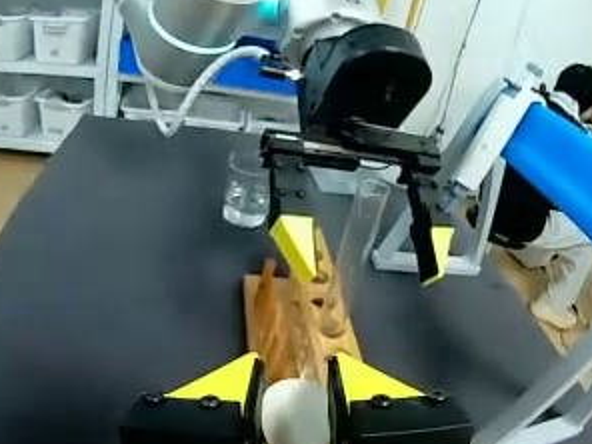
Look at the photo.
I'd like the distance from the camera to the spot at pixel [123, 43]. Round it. 65 in
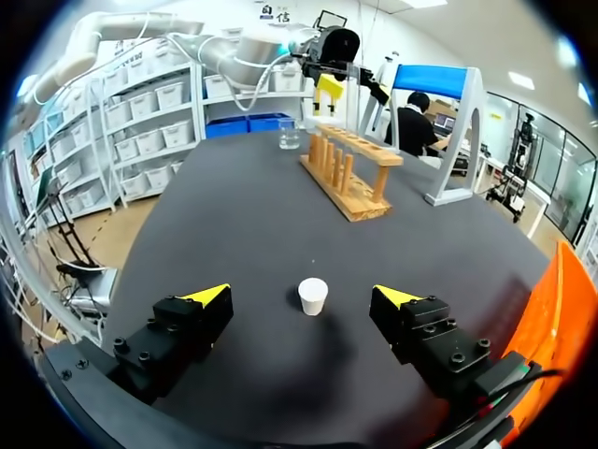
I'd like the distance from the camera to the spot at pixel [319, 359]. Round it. 4 in
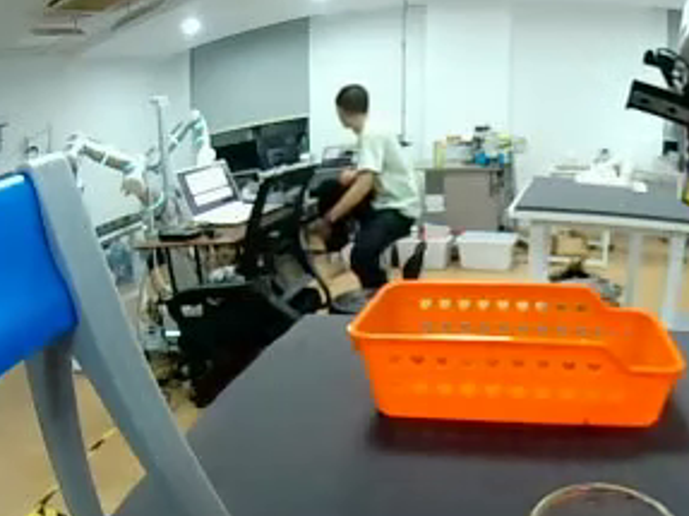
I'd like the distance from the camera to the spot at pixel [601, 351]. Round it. 14 in
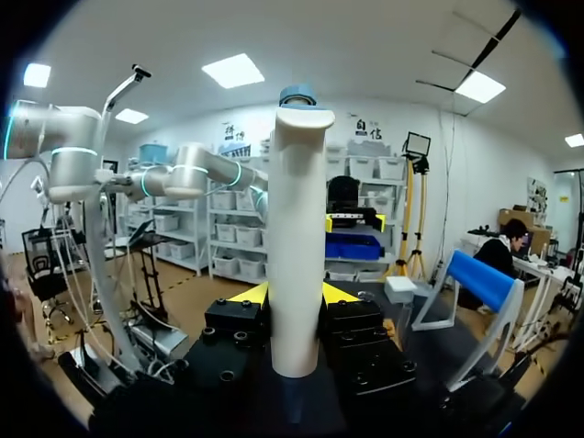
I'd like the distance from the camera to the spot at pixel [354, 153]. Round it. 92 in
